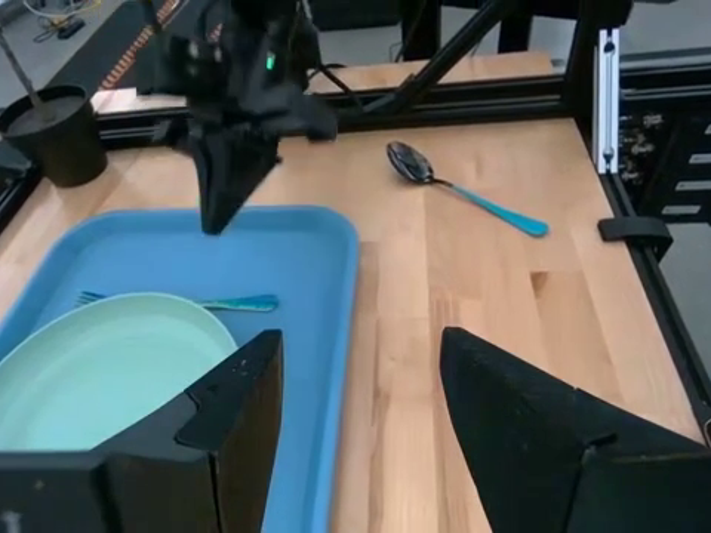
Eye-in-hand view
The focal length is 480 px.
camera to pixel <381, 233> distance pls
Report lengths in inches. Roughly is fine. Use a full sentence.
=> Relative to the camera, pixel <381, 233> sits at a depth of 20 inches.
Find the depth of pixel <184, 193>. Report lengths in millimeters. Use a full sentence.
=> Pixel <184, 193> lies at roughly 592 millimeters from the camera.
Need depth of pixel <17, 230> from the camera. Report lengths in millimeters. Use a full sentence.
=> Pixel <17, 230> has a depth from the camera of 577 millimeters.
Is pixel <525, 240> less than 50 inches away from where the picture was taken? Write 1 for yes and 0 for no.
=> 1
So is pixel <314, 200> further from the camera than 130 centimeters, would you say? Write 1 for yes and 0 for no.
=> 0
